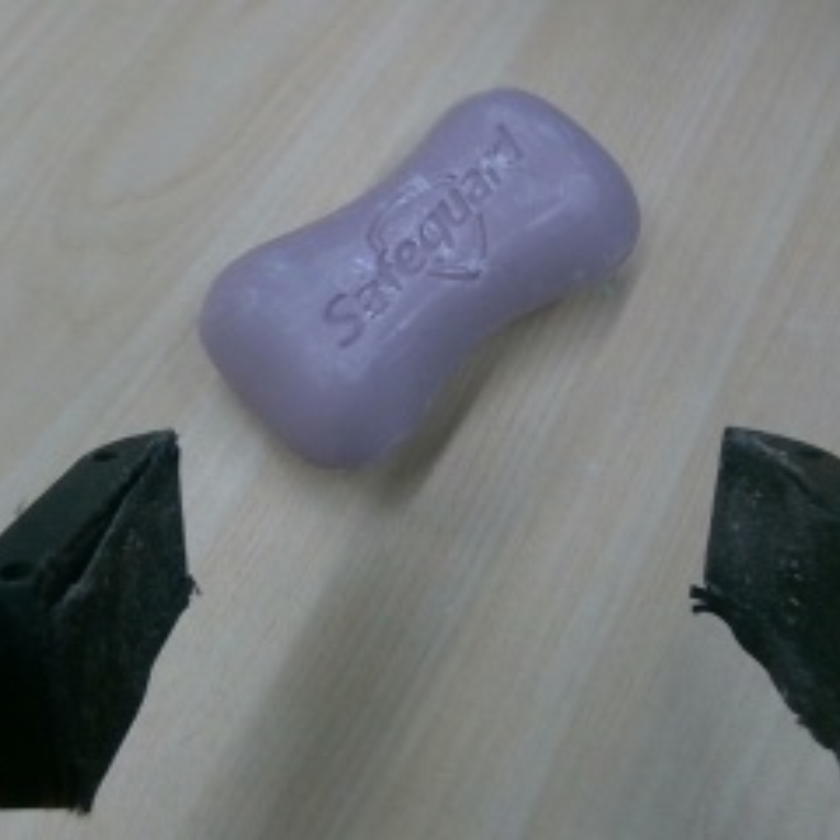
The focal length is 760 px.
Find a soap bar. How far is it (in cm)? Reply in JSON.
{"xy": [348, 313], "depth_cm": 13.8}
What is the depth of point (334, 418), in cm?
13.7
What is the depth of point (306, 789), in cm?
14.2
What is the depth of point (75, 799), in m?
0.068
